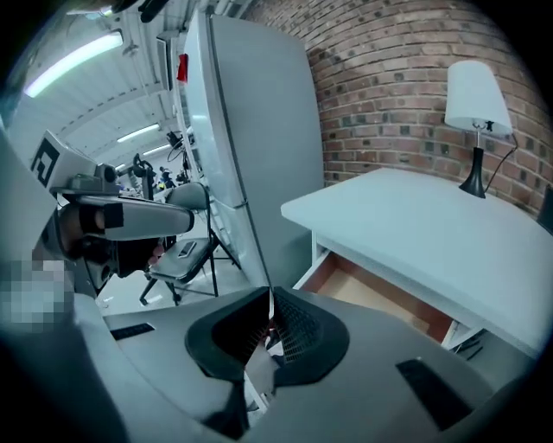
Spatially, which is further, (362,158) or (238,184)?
(362,158)

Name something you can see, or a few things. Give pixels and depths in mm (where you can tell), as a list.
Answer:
- white desk (415, 221)
- brick wall (389, 79)
- lamp (475, 99)
- drawer (380, 298): 229 mm

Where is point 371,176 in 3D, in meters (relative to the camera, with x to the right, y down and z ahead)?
(0.301, -0.143, 0.342)

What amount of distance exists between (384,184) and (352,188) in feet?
0.333

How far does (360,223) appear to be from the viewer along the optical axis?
148 mm

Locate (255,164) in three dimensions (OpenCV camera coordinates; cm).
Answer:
(-6.8, -21.0, 44.9)

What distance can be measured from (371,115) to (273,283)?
3.236ft

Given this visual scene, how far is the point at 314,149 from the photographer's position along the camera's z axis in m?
0.596

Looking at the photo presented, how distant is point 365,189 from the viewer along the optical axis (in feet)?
0.814

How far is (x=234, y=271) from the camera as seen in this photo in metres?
1.055

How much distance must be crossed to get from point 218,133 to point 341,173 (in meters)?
0.644

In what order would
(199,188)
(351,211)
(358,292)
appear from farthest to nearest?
1. (199,188)
2. (358,292)
3. (351,211)

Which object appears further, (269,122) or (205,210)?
(205,210)

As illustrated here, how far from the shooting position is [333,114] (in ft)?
1.759

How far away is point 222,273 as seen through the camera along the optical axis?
41.08 inches

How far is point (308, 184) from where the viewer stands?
64.7 cm

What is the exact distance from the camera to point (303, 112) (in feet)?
1.618

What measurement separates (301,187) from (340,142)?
334mm
